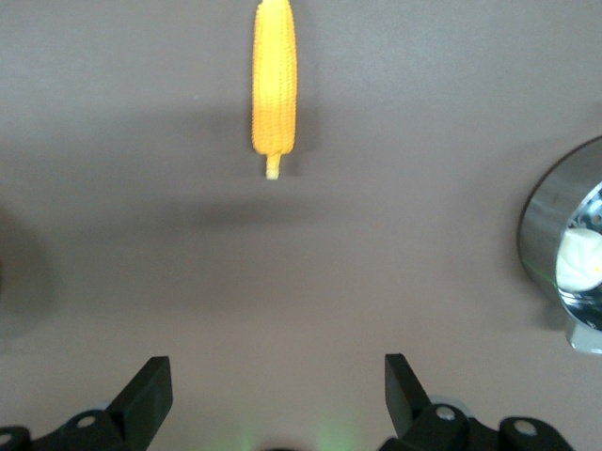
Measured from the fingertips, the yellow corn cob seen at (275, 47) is 31.8cm away.
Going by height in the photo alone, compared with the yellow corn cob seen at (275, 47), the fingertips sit lower.
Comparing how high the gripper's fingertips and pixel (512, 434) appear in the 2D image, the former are higher.
